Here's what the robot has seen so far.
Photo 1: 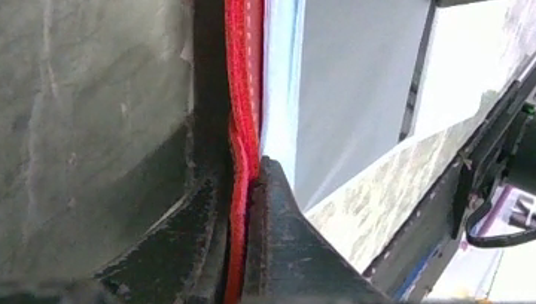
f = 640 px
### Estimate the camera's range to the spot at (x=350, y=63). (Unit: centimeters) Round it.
16 cm.

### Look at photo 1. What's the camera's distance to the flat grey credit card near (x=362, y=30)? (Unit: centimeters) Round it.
16 cm.

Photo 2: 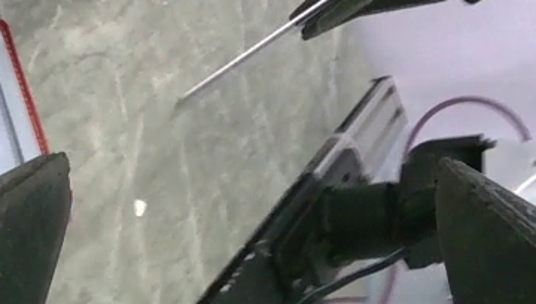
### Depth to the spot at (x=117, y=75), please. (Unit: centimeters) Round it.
38 cm.

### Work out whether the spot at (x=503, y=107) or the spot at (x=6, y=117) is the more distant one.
The spot at (x=503, y=107).

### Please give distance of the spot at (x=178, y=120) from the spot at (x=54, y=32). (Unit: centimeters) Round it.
11 cm.

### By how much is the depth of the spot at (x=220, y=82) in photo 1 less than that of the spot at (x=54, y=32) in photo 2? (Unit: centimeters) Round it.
19 cm.

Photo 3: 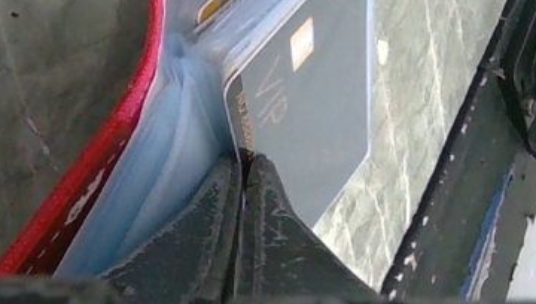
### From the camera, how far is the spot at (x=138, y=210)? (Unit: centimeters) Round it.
12 cm.

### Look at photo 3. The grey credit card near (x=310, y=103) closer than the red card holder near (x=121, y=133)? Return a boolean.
False

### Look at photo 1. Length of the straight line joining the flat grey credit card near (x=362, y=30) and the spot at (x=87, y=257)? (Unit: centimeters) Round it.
8 cm.

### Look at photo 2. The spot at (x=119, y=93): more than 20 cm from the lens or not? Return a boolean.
True

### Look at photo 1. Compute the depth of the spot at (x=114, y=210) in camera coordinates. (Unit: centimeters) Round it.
13 cm.

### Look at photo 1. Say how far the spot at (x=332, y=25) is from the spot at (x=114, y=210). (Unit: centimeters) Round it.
6 cm.

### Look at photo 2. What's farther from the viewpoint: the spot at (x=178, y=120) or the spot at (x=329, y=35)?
The spot at (x=329, y=35).

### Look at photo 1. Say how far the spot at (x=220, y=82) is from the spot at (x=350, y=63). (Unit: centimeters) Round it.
4 cm.

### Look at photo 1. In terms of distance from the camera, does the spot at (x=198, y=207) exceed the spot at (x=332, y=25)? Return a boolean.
False

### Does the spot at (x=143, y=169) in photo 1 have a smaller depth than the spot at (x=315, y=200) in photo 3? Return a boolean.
True

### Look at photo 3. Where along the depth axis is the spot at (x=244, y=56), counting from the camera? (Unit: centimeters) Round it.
13 cm.

